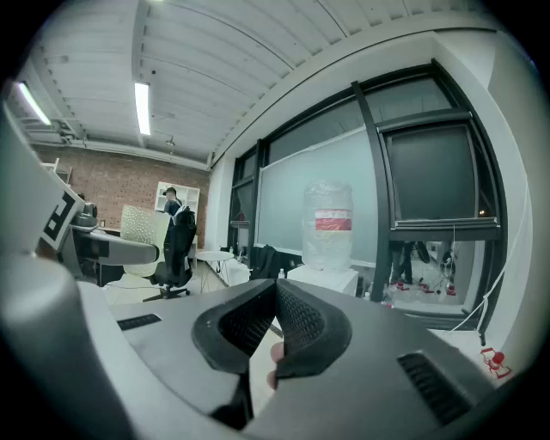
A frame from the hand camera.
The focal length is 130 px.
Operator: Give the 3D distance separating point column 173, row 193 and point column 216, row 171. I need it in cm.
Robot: 144.1 centimeters
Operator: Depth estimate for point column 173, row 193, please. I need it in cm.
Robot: 184.4 centimeters
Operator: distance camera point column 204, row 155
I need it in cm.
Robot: 303.8 centimeters
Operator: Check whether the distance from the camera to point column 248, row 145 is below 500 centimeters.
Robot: Yes
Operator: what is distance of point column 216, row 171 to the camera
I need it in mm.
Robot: 3049 millimeters
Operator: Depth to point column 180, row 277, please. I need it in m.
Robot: 1.159 meters
